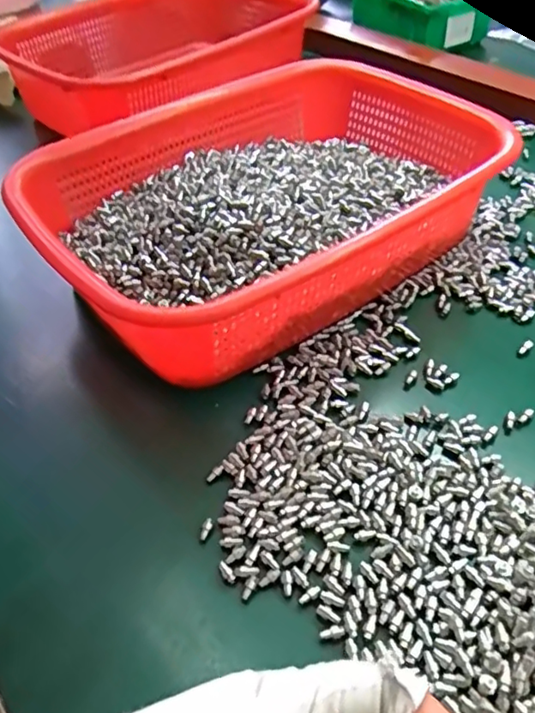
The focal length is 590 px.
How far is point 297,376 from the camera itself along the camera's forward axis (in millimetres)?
326

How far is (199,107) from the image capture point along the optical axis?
438 millimetres

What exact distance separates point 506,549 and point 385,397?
9.7 cm

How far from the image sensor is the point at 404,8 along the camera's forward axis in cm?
63.4

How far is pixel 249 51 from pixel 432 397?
39.5 cm

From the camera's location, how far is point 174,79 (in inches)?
19.07

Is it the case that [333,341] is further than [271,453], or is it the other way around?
[333,341]

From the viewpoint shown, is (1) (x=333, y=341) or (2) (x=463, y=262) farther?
(2) (x=463, y=262)

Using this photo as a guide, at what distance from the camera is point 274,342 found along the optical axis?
12.86 inches

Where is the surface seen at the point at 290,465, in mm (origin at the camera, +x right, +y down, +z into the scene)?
(11, 53, 286)

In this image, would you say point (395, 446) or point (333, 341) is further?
point (333, 341)

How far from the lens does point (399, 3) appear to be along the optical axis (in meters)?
0.64

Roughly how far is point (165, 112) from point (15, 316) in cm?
87.4

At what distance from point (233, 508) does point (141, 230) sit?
188mm

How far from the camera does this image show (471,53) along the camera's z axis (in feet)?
2.19

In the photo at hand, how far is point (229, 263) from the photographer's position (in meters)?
0.34

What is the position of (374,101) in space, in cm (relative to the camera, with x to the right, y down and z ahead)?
(8.2, -19.6, 45.6)

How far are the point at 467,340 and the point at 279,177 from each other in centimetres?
16.4

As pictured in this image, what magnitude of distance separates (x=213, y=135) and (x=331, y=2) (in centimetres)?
47.5

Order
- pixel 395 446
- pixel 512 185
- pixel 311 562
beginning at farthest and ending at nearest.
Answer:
pixel 512 185 > pixel 395 446 > pixel 311 562

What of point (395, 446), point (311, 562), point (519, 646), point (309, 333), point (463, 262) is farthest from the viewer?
point (463, 262)

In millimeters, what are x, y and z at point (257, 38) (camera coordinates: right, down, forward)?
(-9, -294, 550)

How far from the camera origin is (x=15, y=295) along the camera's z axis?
1148 millimetres
